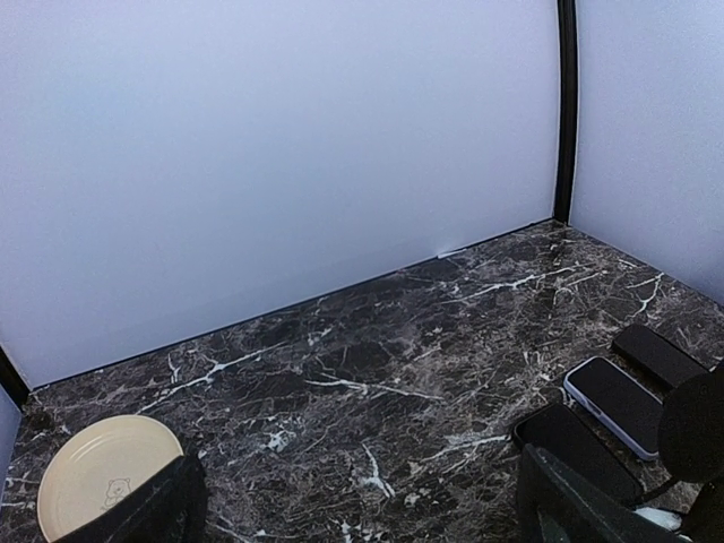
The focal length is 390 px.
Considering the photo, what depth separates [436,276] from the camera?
2.130 feet

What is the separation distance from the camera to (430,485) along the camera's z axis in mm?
326

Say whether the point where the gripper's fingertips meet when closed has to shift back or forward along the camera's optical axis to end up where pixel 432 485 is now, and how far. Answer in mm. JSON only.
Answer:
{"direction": "forward", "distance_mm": 233}

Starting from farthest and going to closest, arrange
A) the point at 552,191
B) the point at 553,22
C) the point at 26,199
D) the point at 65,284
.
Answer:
the point at 552,191 > the point at 553,22 > the point at 65,284 > the point at 26,199

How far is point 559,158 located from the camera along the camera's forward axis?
2.573 ft

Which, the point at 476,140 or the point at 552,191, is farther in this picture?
the point at 552,191

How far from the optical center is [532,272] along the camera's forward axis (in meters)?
0.625

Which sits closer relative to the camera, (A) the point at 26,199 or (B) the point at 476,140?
(A) the point at 26,199

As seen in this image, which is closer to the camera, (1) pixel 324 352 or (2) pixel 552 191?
(1) pixel 324 352

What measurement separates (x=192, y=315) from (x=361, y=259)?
0.300 metres

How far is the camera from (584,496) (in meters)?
0.062

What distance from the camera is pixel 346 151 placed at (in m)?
0.583

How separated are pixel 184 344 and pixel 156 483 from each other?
537mm

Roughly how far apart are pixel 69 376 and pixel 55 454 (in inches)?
9.30

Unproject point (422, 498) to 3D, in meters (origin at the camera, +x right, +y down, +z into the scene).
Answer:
(0.065, 0.209, 0.316)

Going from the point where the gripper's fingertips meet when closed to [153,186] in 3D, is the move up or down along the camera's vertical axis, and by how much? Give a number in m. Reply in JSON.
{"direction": "up", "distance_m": 0.175}

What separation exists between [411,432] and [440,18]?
0.620 metres

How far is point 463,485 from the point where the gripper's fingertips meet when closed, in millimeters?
290

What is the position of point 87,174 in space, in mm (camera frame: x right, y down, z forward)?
(-365, -135, 436)

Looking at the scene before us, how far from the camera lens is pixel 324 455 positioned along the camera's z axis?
0.373 meters

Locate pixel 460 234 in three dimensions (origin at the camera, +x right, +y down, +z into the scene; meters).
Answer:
(0.214, -0.076, 0.748)

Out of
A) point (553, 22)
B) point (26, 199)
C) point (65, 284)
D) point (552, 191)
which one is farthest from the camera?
point (552, 191)

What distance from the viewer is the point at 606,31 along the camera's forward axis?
1.838 ft

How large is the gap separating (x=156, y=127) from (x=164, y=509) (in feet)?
1.676

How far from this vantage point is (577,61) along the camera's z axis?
0.660 meters

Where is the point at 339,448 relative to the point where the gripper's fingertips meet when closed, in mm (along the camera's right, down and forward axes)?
(-16, 129, 286)

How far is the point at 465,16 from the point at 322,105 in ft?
1.029
